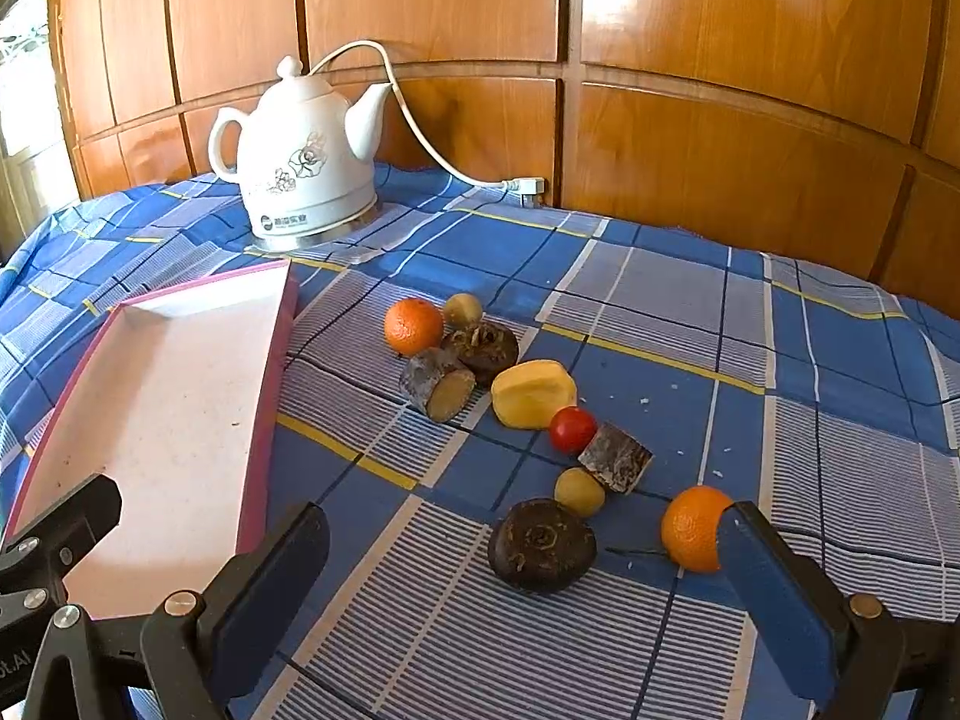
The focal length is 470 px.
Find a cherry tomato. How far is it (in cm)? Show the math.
Pixel: (572, 424)
Endpoints: (556, 448), (585, 410)
Span in pixels = √((585 − 556)² + (448 − 410)²) = 48 px
Actual span ≈ 2.5 cm
Depth = focal length × actual span / span in pixels = 470 × 2.5 / 48 = 24.5 cm
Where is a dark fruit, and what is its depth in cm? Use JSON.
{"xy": [542, 546], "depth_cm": 18.4}
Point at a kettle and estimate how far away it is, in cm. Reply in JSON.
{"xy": [303, 172], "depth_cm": 38.8}
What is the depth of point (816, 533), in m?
0.204
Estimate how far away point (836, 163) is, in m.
0.373
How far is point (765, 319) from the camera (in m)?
0.352
